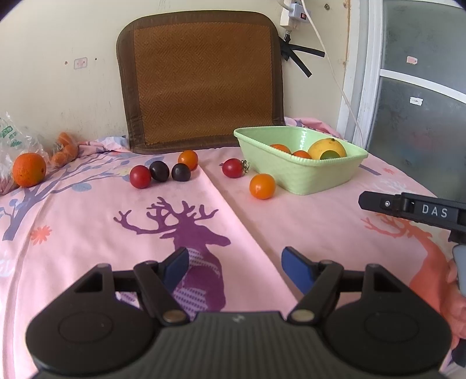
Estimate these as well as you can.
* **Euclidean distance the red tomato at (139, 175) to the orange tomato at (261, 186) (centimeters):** 14.9
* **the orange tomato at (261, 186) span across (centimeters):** 3.0
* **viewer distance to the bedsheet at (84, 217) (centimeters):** 19.8
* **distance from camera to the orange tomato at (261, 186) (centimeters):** 24.3
